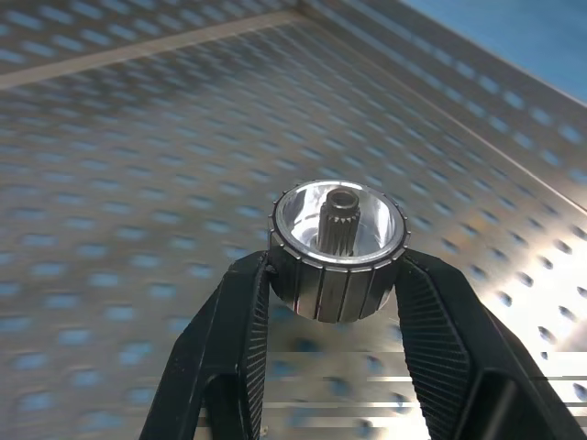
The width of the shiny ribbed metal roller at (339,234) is 32 mm.
